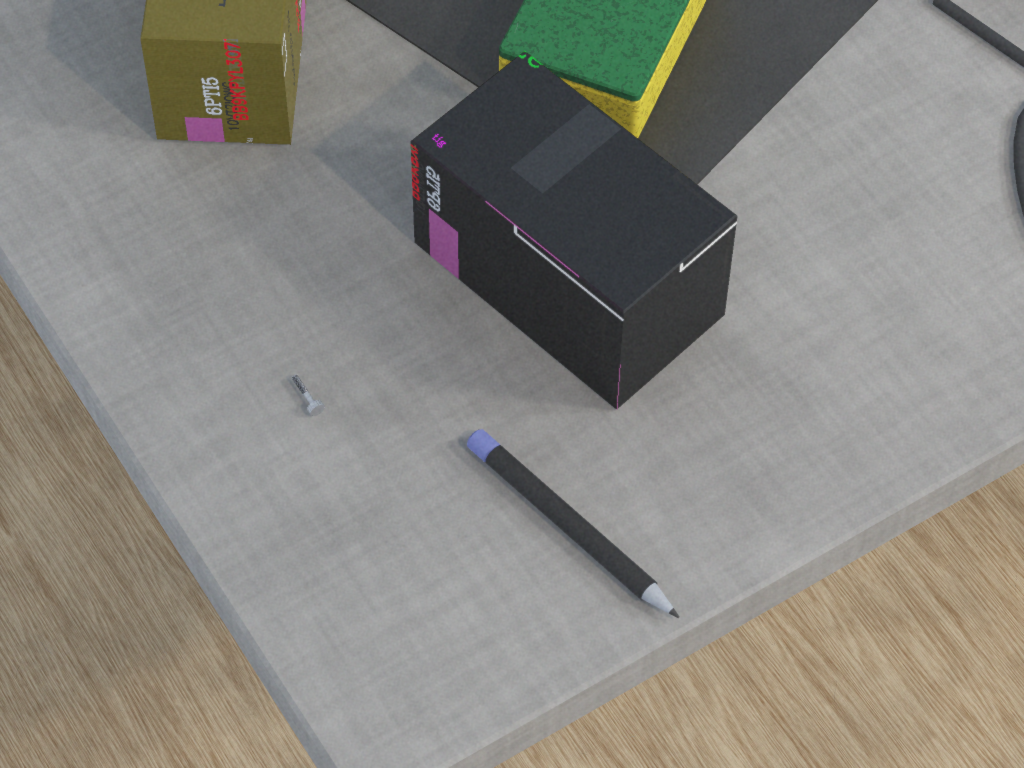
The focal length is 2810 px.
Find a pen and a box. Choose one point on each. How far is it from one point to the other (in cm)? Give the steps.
Pen: at (568, 520), depth ≈ 115.3 cm
Box: at (571, 228), depth ≈ 115.1 cm
Gap in the image plane ≈ 12.0 cm
Depth gap = 115.3 - 115.1 = 0.2 cm
Total distance = sqrt(gap in the image plane^2 + depth gap^2) = sqrt(12.0^2 + 0.2^2) = 12.0 cm
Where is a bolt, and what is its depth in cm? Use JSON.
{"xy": [313, 404], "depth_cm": 118.5}
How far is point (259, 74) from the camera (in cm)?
122.1
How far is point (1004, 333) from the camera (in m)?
1.215
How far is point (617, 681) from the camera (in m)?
1.138
